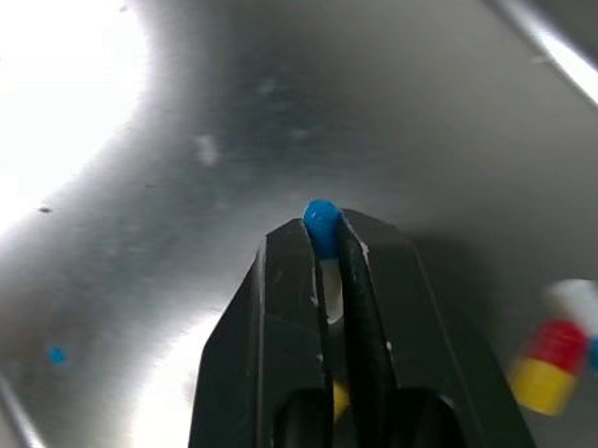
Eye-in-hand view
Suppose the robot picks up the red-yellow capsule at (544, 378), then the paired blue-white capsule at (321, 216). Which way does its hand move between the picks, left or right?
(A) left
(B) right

(A) left

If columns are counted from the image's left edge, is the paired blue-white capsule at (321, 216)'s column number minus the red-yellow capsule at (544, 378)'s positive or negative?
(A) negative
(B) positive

(A) negative

